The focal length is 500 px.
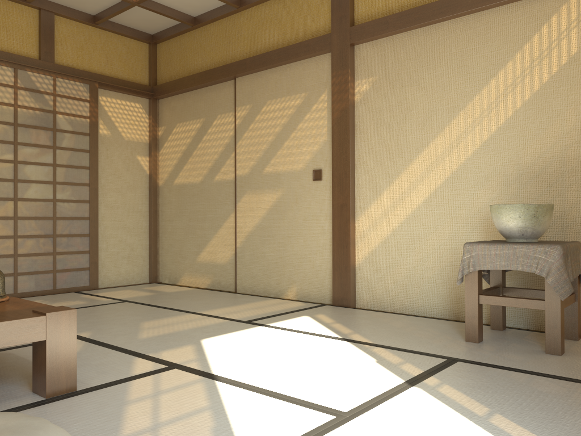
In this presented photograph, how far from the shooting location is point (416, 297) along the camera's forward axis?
3.92 metres

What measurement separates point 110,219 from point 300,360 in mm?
3823

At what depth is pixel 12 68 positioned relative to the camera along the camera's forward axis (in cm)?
484

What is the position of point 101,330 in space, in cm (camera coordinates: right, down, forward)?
(-126, 75, 337)

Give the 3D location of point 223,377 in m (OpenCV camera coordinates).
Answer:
(-0.31, 0.74, 2.33)

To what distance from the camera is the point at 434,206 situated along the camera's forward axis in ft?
12.5

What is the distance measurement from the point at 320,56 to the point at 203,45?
167 cm

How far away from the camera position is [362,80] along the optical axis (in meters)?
4.24

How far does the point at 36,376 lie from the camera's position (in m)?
2.11

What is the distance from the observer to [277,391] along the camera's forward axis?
2134 millimetres

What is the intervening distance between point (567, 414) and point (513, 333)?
1406 millimetres

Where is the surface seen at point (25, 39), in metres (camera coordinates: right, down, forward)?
(-2.65, -1.78, 5.03)

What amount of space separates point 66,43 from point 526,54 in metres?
4.49

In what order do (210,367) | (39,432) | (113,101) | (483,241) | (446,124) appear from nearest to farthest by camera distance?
1. (39,432)
2. (210,367)
3. (483,241)
4. (446,124)
5. (113,101)

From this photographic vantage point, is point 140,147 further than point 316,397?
Yes

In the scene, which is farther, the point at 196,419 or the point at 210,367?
the point at 210,367

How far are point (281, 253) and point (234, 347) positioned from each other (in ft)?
6.52

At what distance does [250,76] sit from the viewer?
16.7 feet

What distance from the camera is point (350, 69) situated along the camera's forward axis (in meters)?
4.24

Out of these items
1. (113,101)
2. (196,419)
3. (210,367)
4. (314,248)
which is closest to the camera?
(196,419)

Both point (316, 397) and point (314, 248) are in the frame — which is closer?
point (316, 397)

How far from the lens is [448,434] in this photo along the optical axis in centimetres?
170

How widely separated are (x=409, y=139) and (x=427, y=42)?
750 mm
